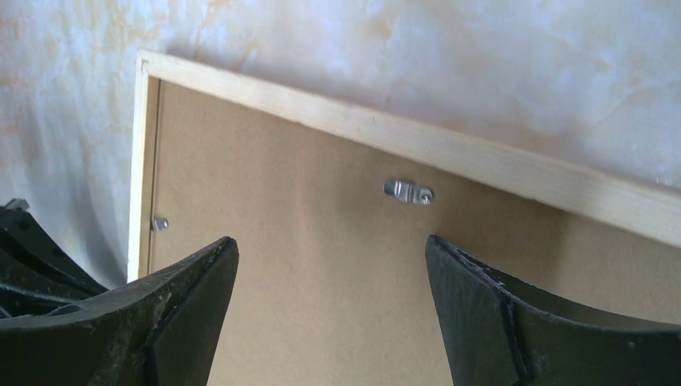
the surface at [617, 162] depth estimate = 4.8 in
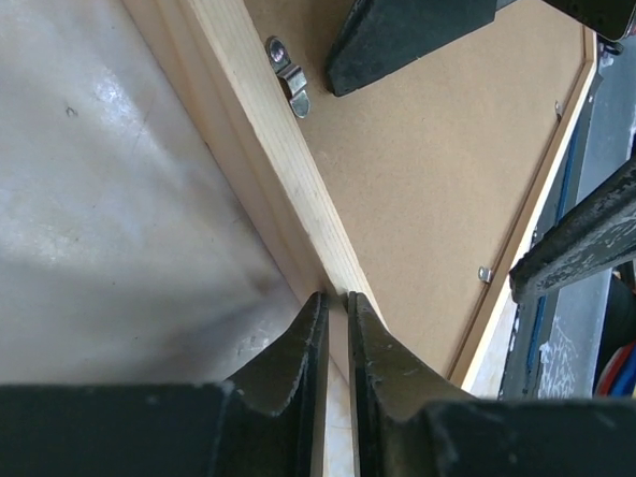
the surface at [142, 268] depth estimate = 4.5 in
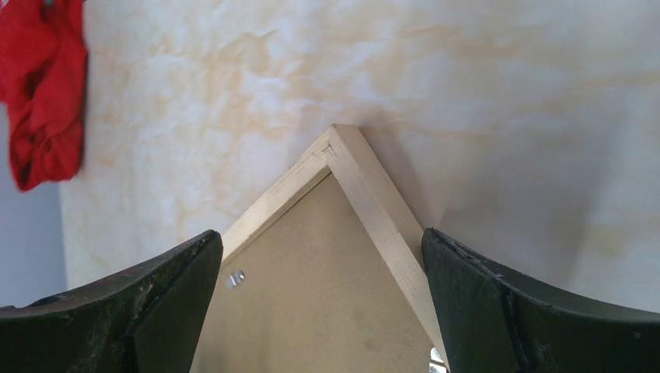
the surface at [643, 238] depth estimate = 4.5 in
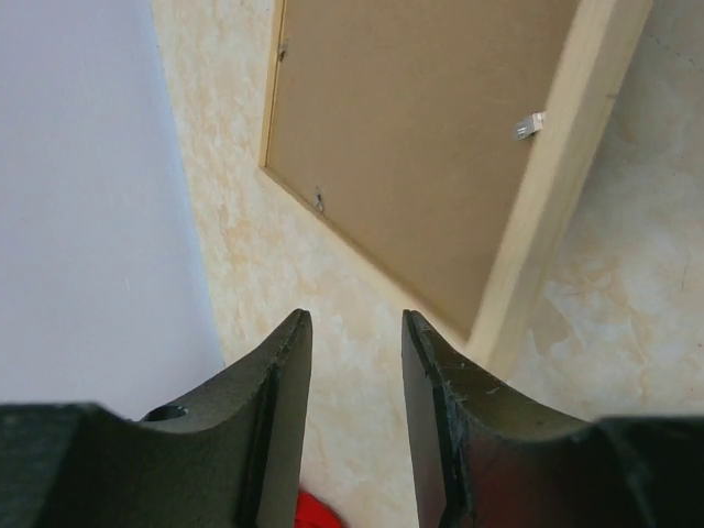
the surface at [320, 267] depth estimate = 17.9 in
